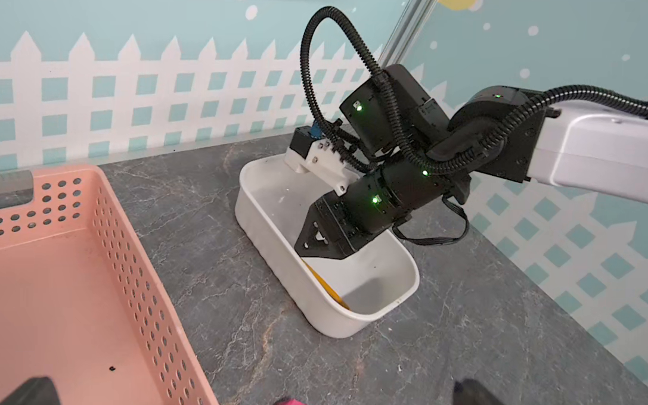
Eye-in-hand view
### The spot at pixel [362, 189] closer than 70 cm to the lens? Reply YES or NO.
YES.

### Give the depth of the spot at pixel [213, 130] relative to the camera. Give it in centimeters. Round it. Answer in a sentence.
The z-distance from the camera to the spot at pixel [213, 130] is 67 cm.

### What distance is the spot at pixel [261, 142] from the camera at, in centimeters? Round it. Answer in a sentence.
From where the picture was taken, the spot at pixel [261, 142] is about 70 cm away.

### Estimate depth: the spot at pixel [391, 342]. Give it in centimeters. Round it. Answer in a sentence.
The depth of the spot at pixel [391, 342] is 53 cm.

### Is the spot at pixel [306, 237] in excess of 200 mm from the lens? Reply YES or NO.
YES.

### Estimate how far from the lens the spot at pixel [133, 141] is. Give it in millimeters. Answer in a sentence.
Along the camera's viewing axis, the spot at pixel [133, 141] is 560 mm out.

